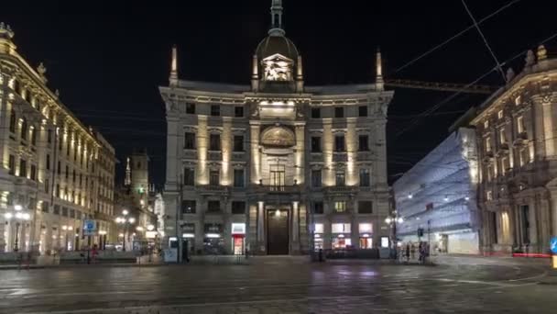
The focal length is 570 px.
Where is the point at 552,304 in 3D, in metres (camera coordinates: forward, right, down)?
(15.49, 7.48, 4.01)

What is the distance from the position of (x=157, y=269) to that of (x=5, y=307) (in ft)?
75.5

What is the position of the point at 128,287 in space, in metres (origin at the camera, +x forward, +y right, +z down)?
(21.53, -5.68, 4.95)

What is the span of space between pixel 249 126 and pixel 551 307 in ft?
171

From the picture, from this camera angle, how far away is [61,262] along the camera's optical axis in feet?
154

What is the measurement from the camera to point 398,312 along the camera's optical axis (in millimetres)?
13820

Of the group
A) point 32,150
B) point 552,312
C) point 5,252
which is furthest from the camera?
point 32,150

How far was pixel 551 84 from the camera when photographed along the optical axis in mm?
57969

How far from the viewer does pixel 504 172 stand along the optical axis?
68.8m

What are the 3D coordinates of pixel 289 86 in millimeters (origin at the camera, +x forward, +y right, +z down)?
(66688, 1344, -8225)

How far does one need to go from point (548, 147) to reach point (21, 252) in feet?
166

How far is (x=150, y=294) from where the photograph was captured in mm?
18734

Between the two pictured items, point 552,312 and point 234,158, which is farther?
point 234,158

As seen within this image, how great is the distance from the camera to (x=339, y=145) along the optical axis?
66000mm

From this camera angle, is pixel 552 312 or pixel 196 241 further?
pixel 196 241

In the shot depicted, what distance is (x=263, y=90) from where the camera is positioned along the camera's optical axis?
66188 millimetres

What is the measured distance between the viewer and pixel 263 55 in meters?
69.5

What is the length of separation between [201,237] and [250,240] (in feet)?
18.1

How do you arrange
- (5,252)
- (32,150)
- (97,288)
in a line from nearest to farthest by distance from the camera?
(97,288) → (5,252) → (32,150)

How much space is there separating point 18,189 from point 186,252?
59.6 ft

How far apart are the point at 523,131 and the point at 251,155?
98.2 feet

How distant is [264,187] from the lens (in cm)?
6319

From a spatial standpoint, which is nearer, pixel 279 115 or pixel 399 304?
pixel 399 304
